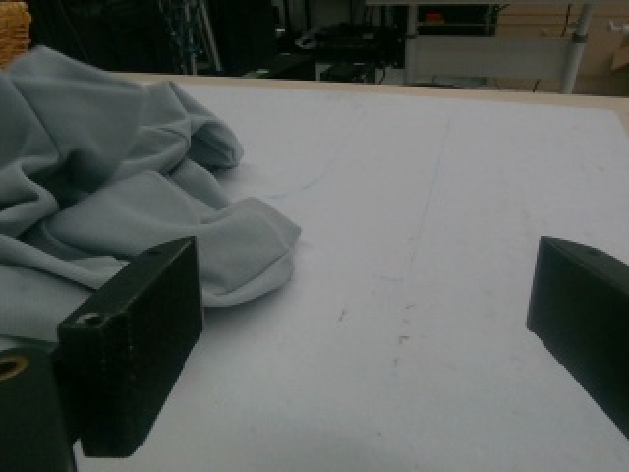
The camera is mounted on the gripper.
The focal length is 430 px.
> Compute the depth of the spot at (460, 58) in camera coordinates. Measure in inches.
63.7 inches
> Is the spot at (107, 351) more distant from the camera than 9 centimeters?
No
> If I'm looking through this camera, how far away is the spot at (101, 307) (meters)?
0.068 meters
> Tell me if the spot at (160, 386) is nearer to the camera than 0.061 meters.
No
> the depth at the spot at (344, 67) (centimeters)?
161.4 centimeters
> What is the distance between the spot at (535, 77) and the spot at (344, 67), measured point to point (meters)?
0.708 meters
